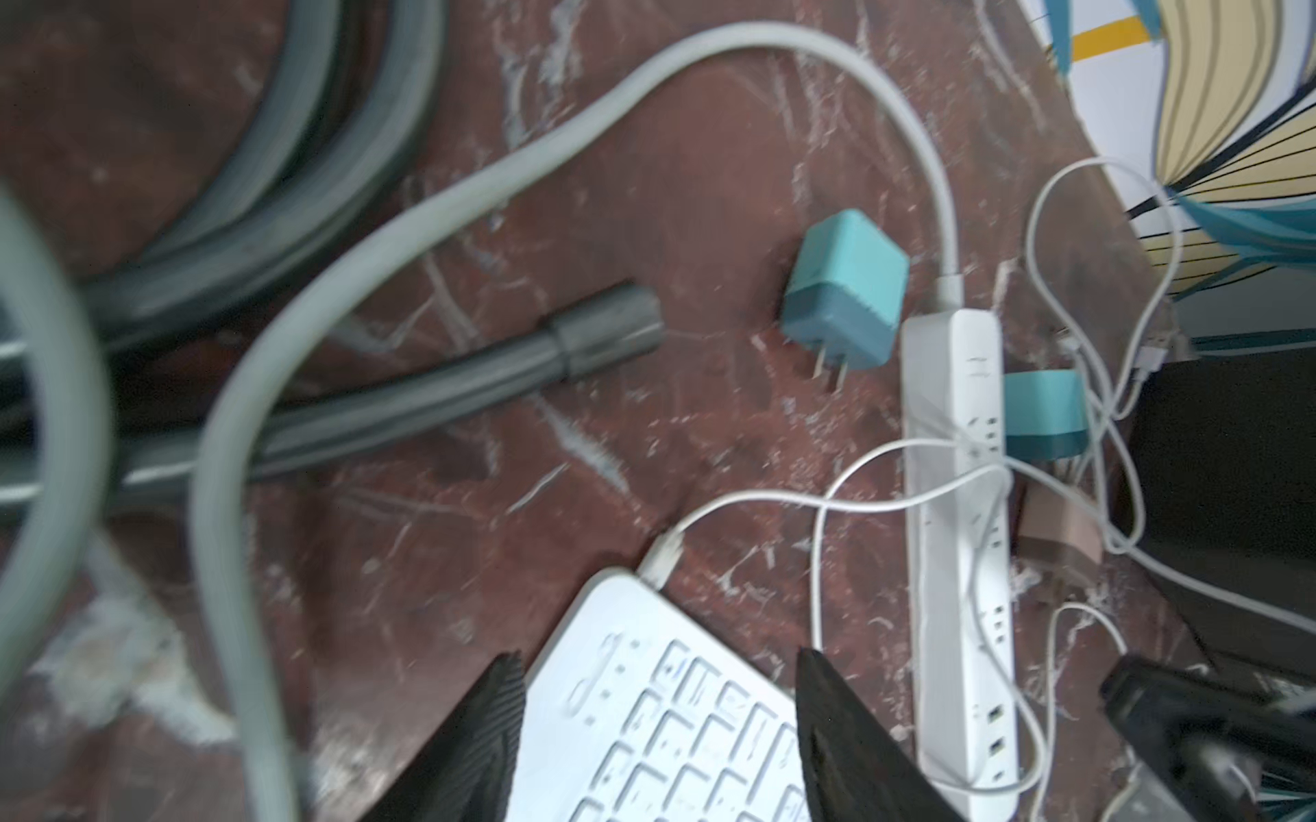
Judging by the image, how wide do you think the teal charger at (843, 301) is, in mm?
Roughly 45 mm.
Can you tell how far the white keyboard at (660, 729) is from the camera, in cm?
Roughly 15.5 cm.
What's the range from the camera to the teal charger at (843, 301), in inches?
Roughly 6.6 in.
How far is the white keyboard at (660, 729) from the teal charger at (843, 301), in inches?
Roughly 6.0 in.
